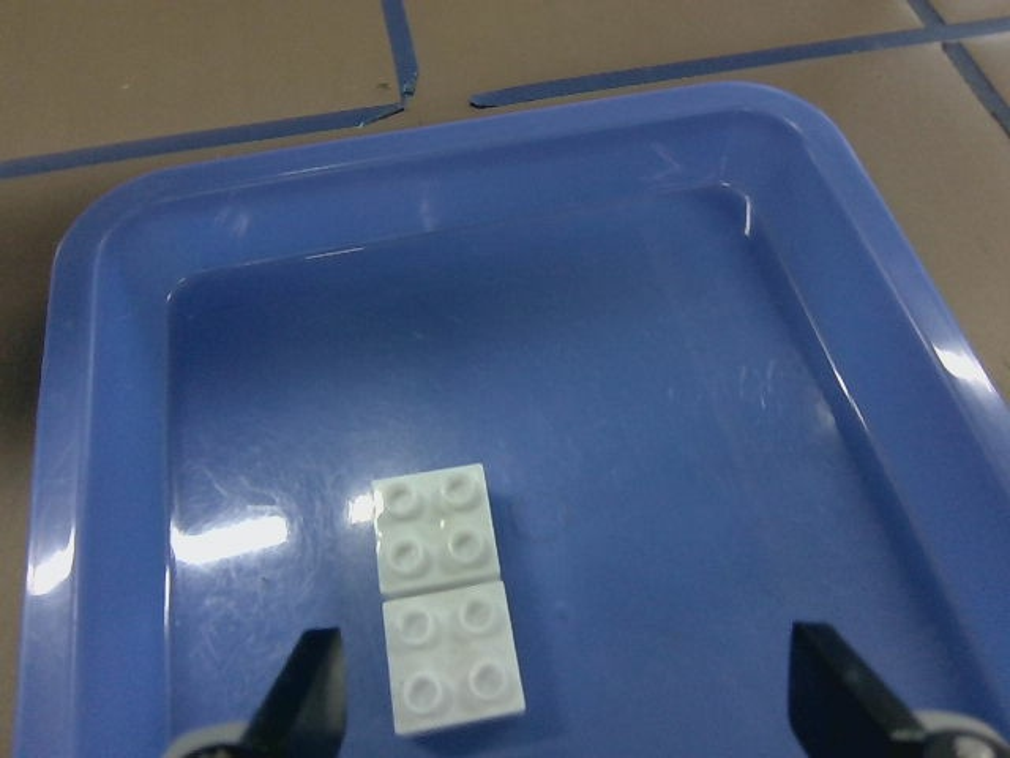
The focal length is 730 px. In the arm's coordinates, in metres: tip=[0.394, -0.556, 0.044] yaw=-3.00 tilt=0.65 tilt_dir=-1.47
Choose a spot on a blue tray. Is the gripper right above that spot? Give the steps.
Blue tray: at (657, 307)
Spot straight below the gripper: (550, 679)
Gap right in the picture ≈ 0.041 m
Gap up in the picture ≈ 0.119 m
Picture right, in the arm's axes = (cos(yaw), sin(yaw)) = (cos(-3.00), sin(-3.00)) = (-0.990, -0.141)
Picture up, in the arm's axes = (-sin(yaw), cos(yaw)) = (0.141, -0.990)
Move = gap right × picture right + gap up × picture up = 0.041 × (-0.990, -0.141) + 0.119 × (0.141, -0.990) = (-0.024, -0.124) m
New position = tip + move = (0.394, -0.556) + (-0.024, -0.124) = (0.370, -0.680) m
Distance to move = √((-0.024)² + (-0.124)²) = 0.126 m
Lined up (within 0.02 m)? 0.126 ≥ 0.02, so no
